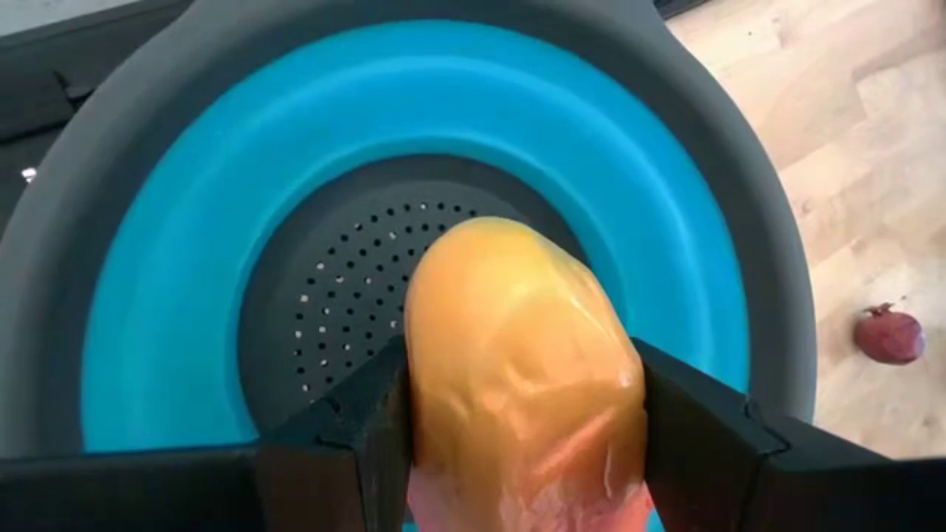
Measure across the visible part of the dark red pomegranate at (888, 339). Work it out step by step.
True span ≈ 4.7 cm
Edge pixels: (876, 359), (906, 313)
Span in the image = sqrt((906 - 876)^2 + (359 - 313)^2) = 55 px
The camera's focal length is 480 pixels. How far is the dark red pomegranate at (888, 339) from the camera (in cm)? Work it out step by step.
Depth = focal length * true span / span in the image = 480 * 4.7 / 55 = 41.0 cm
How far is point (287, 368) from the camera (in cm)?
16.8
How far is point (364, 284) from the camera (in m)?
0.174
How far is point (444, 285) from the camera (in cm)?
8.5
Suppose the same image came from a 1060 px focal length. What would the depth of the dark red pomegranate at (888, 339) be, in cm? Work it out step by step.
Depth = focal length * true span / span in the image = 1060 * 4.7 / 55 = 90.6 cm
